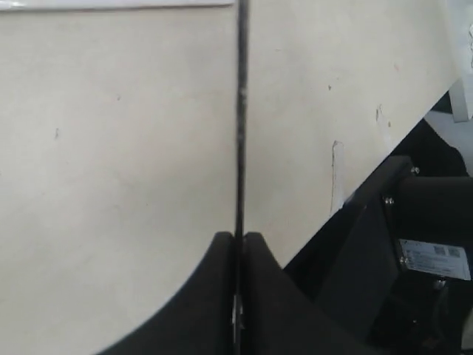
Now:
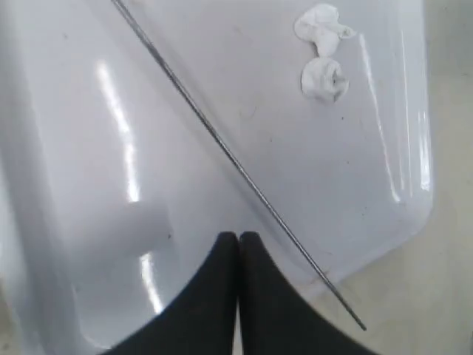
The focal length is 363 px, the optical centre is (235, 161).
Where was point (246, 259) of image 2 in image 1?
on the gripper
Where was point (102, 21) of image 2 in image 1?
out of view
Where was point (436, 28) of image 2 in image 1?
out of view
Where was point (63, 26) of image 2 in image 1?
out of view
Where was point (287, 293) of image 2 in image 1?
on the gripper
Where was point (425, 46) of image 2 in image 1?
out of view
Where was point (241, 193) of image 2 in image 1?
out of view
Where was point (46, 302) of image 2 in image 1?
out of view
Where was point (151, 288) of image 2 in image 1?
out of view
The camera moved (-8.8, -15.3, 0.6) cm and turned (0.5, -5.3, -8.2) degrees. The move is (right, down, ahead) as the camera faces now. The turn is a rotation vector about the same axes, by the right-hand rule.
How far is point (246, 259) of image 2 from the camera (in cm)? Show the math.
Match in image 1: it moves with the camera, so can't triangulate
Estimated depth ~ 9.5 cm
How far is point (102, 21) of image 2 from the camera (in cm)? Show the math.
Match in image 1: out of view, so can't triangulate
Estimated depth ~ 13.1 cm
